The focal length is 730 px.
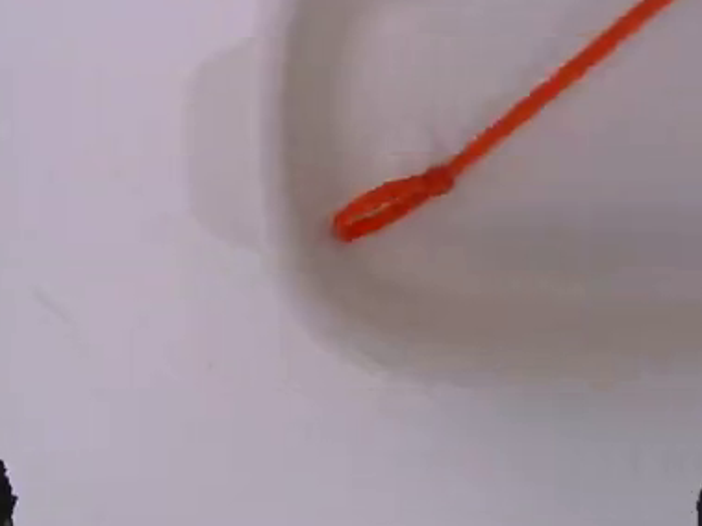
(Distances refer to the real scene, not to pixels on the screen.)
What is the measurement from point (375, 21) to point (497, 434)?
0.488 feet

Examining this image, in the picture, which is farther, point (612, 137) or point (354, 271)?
point (354, 271)

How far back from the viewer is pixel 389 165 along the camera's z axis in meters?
0.250

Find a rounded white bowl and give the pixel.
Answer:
(317, 263)

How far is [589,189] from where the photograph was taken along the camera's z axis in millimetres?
237

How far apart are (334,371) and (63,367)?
111 millimetres

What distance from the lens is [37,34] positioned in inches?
10.97

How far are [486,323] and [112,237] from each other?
5.72 inches

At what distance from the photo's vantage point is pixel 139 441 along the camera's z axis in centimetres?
28.8

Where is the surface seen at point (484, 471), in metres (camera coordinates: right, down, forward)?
(0.047, 0.073, 0.258)

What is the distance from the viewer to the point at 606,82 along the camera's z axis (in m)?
0.232

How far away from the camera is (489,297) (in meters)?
0.247

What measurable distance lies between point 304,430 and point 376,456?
0.028 meters

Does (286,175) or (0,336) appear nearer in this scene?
(286,175)

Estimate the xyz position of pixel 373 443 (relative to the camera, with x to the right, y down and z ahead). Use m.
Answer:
(0.008, 0.065, 0.266)

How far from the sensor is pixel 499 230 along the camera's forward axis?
245 millimetres

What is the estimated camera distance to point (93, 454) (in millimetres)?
293

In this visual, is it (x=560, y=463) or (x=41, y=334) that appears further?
(x=41, y=334)
